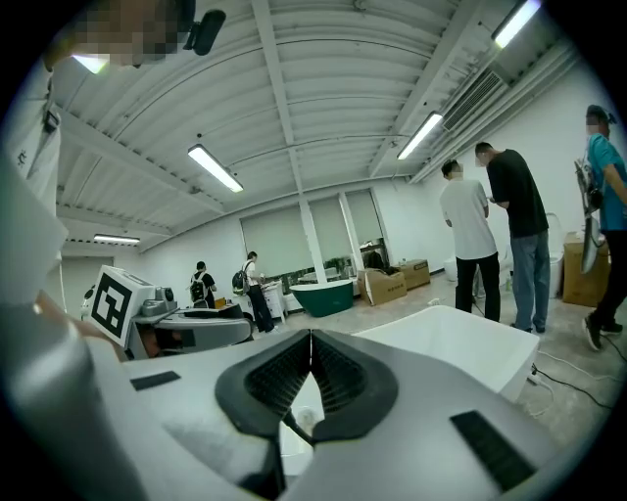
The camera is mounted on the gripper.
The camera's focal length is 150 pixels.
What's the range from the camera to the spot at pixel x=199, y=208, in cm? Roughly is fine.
277 cm, roughly.
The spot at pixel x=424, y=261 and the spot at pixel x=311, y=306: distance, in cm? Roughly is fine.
Close to 247 cm.
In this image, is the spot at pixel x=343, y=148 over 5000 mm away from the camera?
no
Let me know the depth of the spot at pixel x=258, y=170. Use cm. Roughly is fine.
Roughly 228 cm from the viewpoint.
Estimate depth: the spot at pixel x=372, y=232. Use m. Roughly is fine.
3.37 m.
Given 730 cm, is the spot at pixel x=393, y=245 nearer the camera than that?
yes
